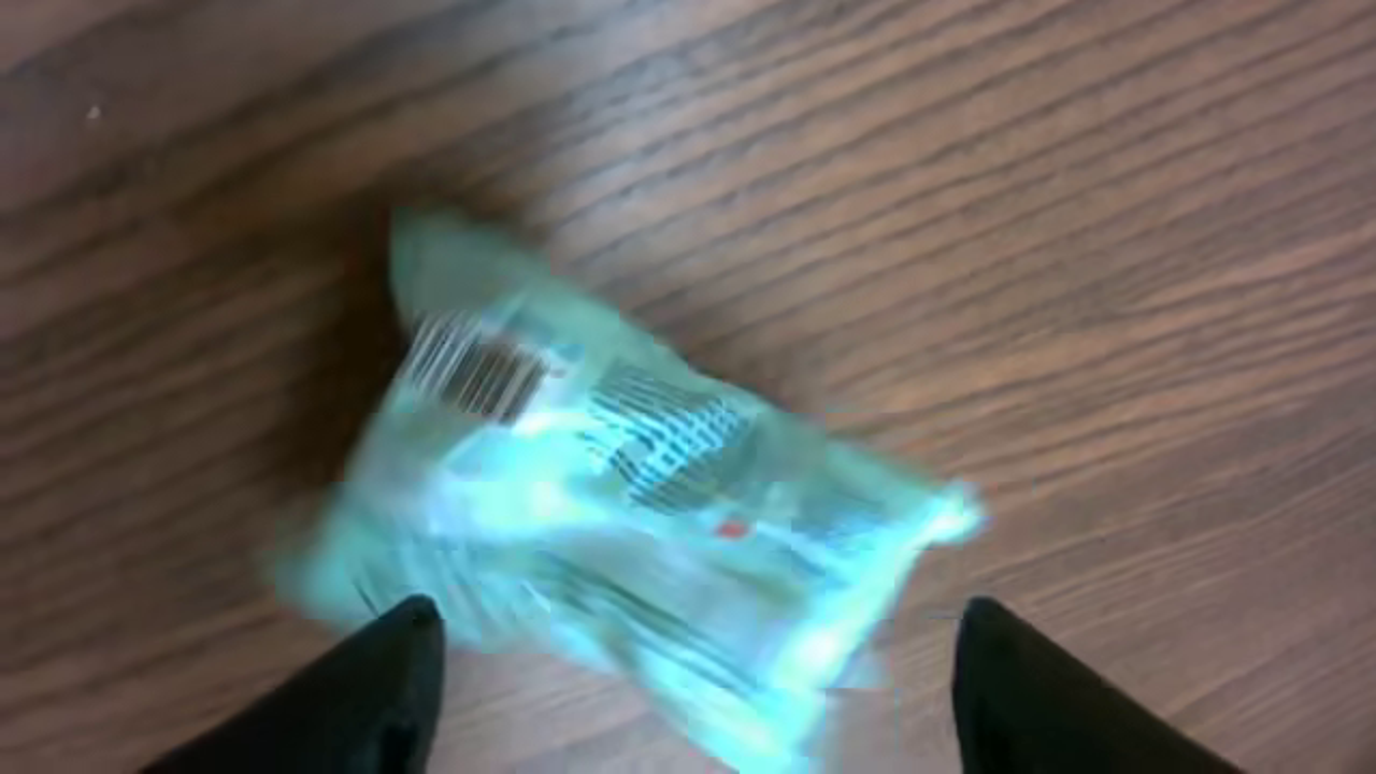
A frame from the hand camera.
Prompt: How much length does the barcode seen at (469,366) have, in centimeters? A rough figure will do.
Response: About 2 centimeters

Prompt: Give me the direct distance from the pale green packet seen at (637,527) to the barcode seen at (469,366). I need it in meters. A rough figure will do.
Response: About 0.04 meters

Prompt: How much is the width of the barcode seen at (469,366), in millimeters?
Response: About 14 millimeters

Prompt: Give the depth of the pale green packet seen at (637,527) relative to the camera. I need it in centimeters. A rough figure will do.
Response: About 13 centimeters

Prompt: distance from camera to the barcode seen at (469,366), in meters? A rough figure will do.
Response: About 0.12 meters

